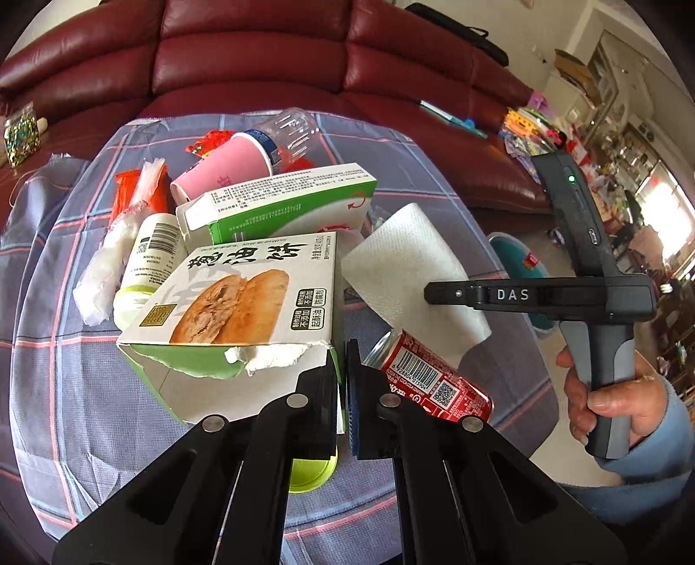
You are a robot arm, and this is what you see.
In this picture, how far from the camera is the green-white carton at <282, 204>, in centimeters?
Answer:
17.9
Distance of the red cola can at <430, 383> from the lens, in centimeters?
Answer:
14.2
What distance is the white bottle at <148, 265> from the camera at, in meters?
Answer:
0.143
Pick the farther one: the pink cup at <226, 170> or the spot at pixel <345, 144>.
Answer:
spot at pixel <345, 144>
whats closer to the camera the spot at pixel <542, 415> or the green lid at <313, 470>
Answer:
green lid at <313, 470>
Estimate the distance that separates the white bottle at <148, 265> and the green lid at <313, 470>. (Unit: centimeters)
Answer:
17.4
